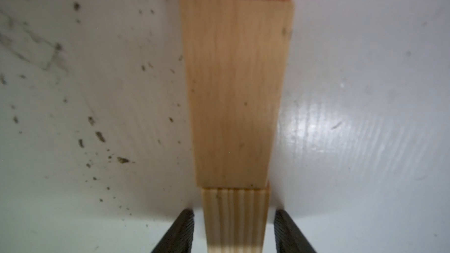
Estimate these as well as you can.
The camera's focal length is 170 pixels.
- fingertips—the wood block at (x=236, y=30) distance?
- about 9.0 centimetres
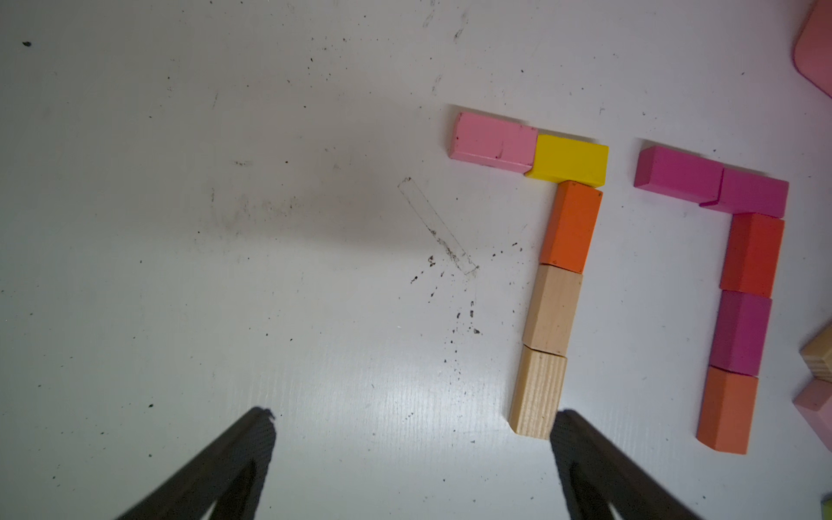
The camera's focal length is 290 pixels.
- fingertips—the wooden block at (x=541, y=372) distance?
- about 15.7 centimetres
